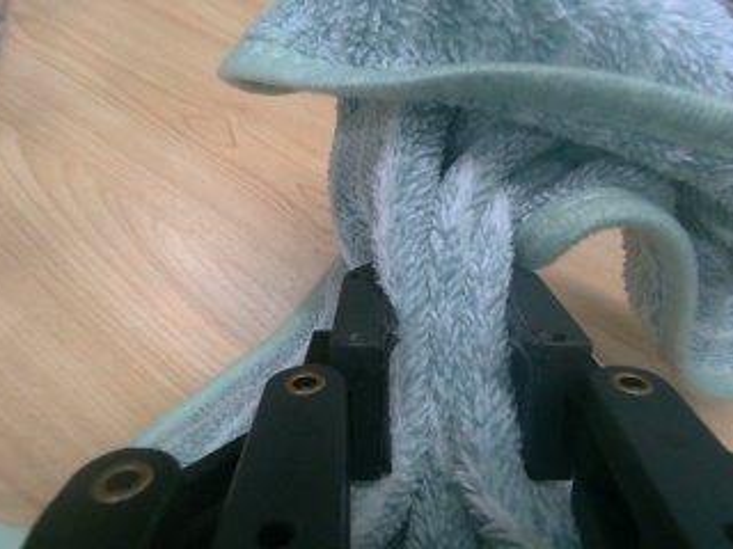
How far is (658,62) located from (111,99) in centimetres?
24.5

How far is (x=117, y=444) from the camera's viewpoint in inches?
6.84

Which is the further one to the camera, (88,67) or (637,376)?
(88,67)

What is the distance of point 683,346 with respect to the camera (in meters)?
0.120

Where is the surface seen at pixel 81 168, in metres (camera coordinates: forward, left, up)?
(0.228, 0.127, 0.048)

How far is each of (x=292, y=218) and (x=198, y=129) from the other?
2.72 inches

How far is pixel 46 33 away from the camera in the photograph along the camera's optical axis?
10.59 inches

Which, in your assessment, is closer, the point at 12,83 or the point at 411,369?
the point at 411,369

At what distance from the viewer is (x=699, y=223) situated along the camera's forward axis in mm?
96

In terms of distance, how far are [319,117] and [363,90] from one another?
0.537 ft

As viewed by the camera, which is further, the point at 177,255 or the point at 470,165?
the point at 177,255

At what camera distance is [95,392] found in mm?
182

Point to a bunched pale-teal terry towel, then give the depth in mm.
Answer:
(548,126), 86 mm

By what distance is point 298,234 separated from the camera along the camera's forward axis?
0.213m

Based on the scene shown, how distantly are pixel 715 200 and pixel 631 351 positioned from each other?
0.115m

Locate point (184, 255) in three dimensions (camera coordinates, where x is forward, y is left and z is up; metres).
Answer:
(0.208, 0.074, 0.008)

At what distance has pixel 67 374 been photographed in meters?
0.185

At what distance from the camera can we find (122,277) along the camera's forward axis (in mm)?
203
